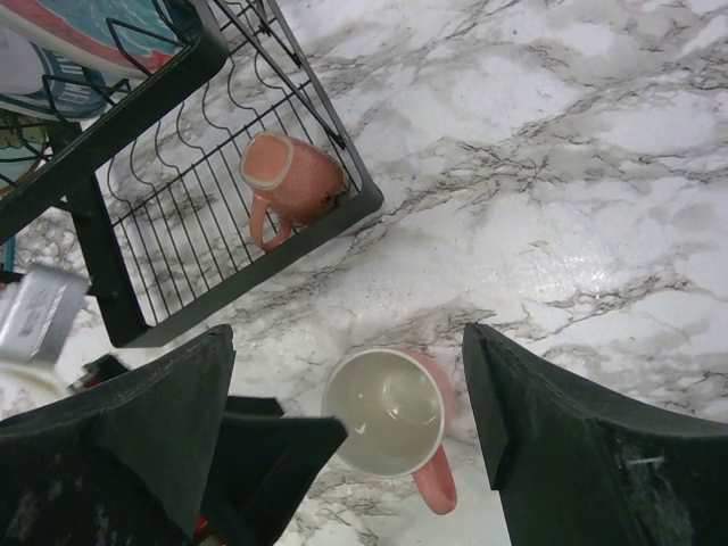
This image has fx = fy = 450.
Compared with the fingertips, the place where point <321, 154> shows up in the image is higher.
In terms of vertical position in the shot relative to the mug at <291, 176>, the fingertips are further down.
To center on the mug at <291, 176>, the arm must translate left.
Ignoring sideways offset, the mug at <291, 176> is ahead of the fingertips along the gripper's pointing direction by 0.185m.
